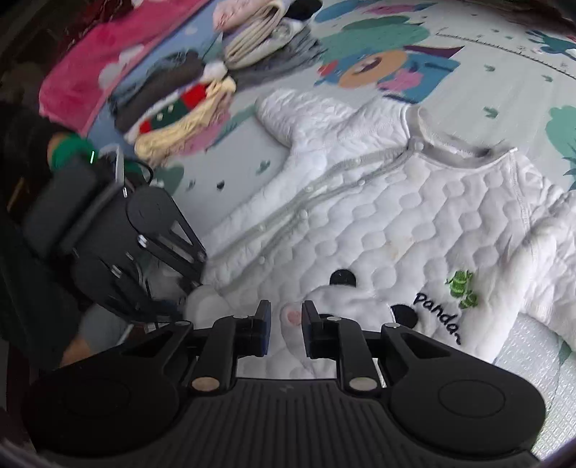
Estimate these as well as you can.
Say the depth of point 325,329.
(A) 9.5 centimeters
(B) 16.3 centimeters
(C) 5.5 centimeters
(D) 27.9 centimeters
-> A
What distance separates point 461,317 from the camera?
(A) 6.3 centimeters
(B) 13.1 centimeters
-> B
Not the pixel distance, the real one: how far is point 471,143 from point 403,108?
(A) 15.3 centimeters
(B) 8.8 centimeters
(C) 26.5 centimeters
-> B
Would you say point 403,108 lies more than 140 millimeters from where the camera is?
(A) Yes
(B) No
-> A
